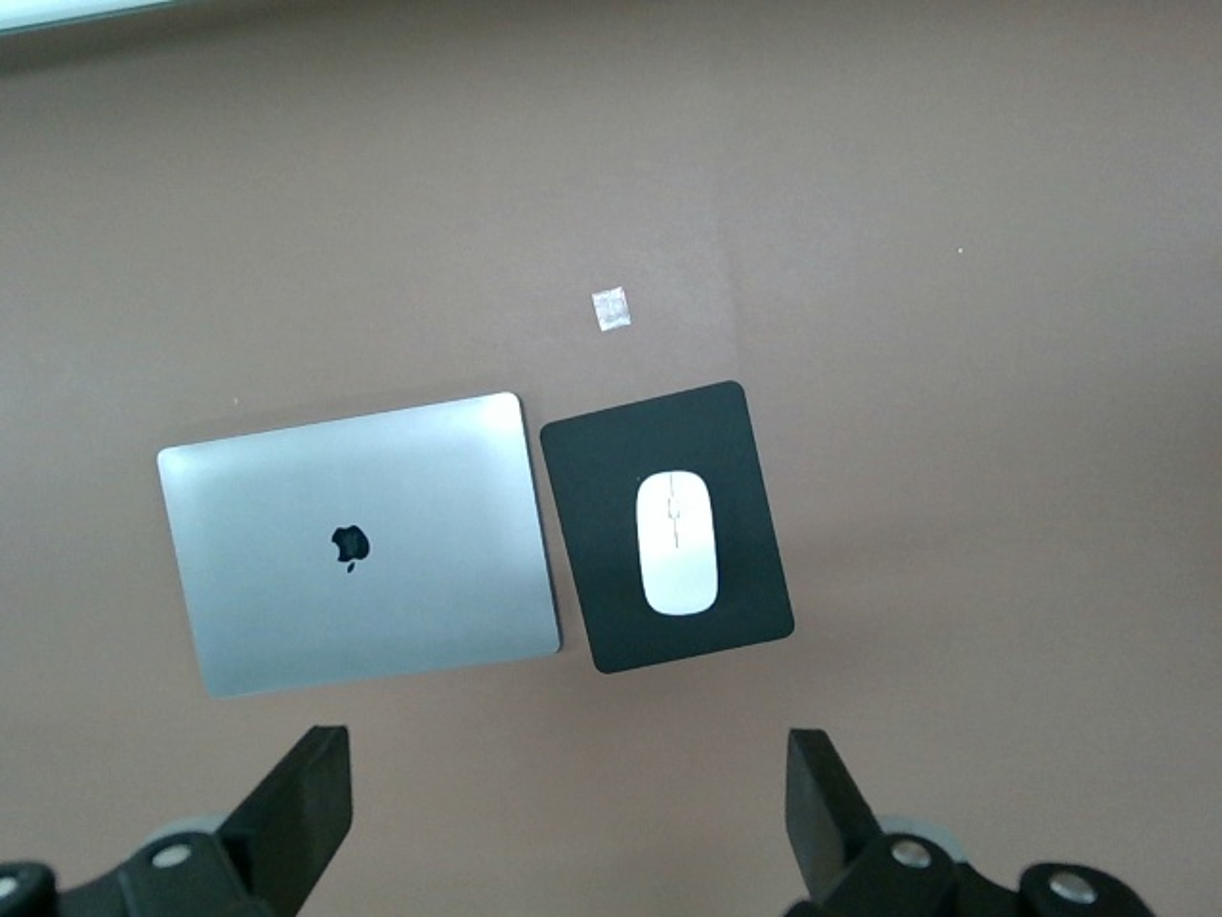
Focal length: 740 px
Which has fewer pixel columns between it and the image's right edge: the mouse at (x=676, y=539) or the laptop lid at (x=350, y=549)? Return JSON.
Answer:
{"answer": "the mouse"}
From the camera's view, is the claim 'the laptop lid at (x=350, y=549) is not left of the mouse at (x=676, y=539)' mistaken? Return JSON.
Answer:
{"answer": "yes"}
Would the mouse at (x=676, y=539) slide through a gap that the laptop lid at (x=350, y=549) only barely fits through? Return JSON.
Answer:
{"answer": "yes"}
